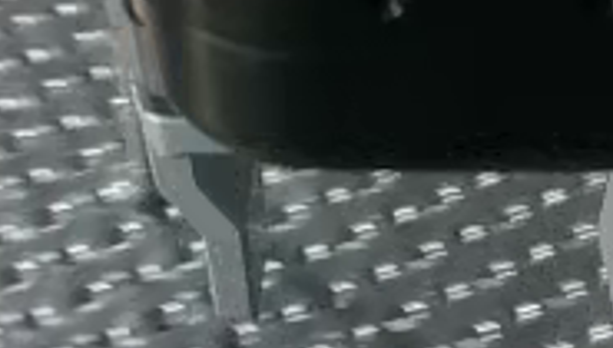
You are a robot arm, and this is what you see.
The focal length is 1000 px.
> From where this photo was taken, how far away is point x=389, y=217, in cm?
28 cm
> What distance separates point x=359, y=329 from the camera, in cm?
26 cm
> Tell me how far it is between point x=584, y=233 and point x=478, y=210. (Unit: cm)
3 cm
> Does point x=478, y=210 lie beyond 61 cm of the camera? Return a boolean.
False
